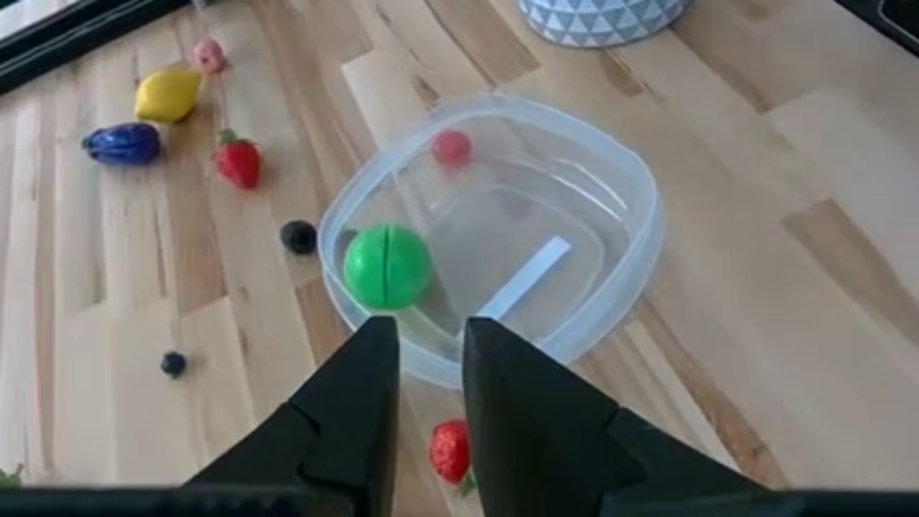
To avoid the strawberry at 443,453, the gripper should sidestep left.
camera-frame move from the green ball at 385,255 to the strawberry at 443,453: 2.7cm to the right, 9.4cm down and 4.6cm back
